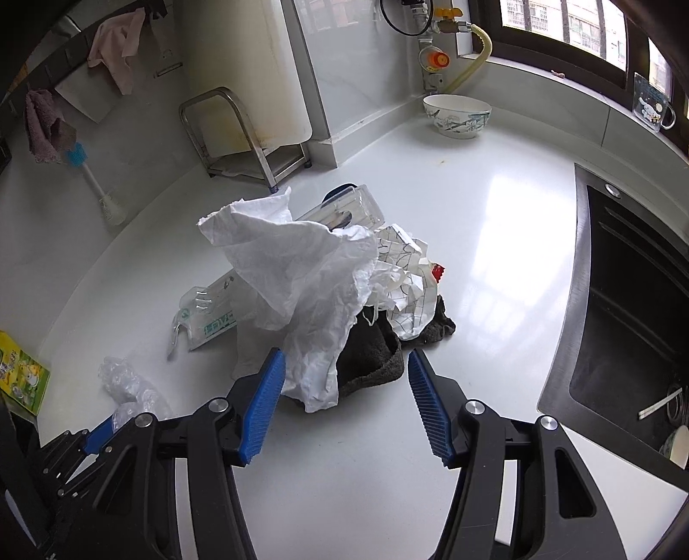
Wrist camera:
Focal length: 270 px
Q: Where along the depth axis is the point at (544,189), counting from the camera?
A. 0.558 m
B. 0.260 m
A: B
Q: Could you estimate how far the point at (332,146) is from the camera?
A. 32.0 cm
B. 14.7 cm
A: A
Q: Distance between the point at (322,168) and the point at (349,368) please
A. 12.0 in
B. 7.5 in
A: A
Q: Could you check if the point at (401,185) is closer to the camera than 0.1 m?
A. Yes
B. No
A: B
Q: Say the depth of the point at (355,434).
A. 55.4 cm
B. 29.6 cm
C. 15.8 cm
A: C
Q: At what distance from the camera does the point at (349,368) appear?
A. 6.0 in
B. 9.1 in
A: A
